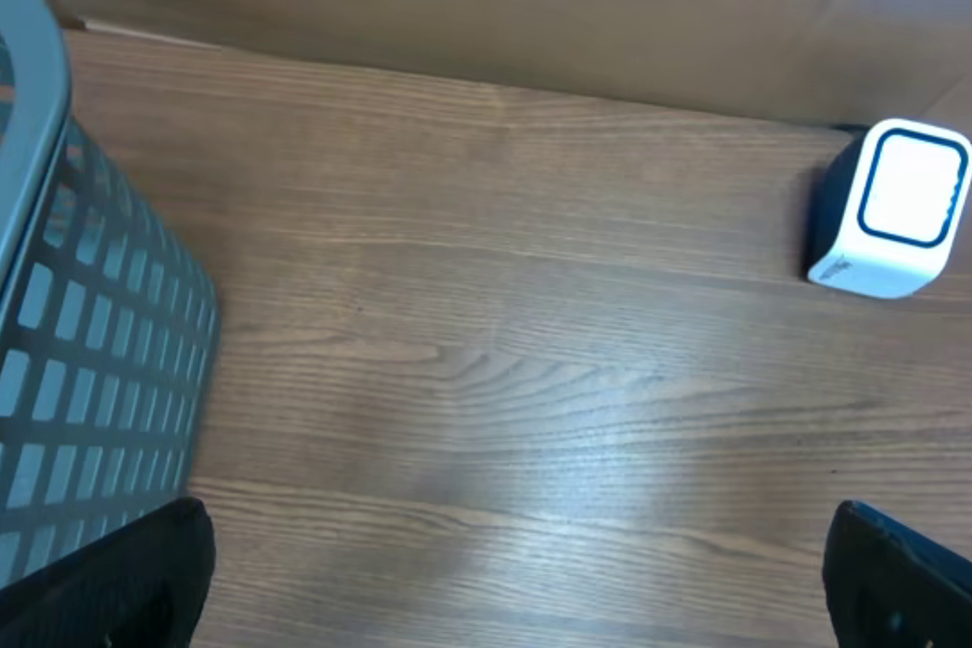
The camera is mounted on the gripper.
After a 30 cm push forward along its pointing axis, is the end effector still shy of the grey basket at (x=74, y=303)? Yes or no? No.
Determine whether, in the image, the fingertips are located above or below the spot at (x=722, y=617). Above.
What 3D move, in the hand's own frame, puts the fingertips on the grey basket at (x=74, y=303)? Left: 20.8 cm, then down: 3.9 cm, then forward: 18.0 cm.
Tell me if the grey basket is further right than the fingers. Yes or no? No.
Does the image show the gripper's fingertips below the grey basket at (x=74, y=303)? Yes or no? Yes.
